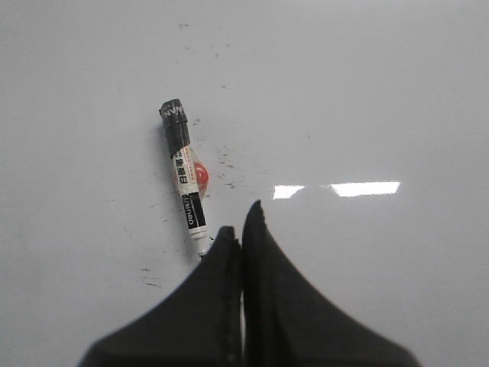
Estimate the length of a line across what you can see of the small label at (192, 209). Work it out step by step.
Actual size: about 2.7 cm
Endpoints: (189, 194), (197, 226)
Size in pixels = sqrt((197 - 189)^2 + (226 - 194)^2) = 33 px
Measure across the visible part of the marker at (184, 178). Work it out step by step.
Actual size: about 1.7 cm
Endpoints: (176, 180), (196, 176)
Size in pixels = sqrt((196 - 176)^2 + (180 - 176)^2) = 20 px
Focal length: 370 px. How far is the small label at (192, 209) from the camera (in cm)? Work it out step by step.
Distance = focal length * actual size / size in pixels = 370 * 2.7 / 33 = 30.3 cm
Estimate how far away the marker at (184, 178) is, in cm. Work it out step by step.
Distance = focal length * actual size / size in pixels = 370 * 1.7 / 20 = 31.4 cm
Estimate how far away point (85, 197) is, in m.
0.333
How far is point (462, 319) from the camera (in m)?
0.313
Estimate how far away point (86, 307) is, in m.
0.318
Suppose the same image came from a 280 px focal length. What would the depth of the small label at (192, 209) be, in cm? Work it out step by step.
Distance = focal length * actual size / size in pixels = 280 * 2.7 / 33 = 22.9 cm
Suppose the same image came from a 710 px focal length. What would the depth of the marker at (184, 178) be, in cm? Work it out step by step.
Distance = focal length * actual size / size in pixels = 710 * 1.7 / 20 = 60.4 cm
